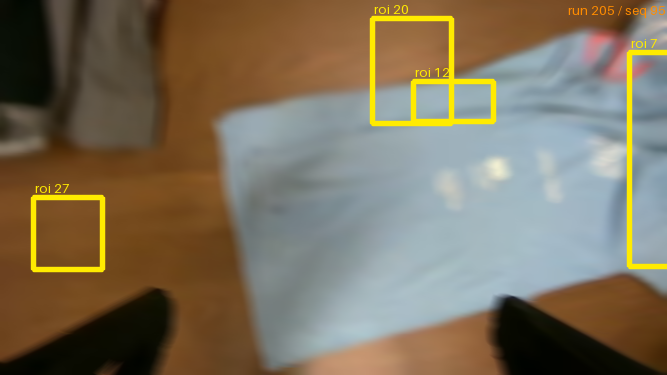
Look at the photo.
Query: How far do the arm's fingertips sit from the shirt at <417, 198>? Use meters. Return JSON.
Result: {"result_m": 0.327}
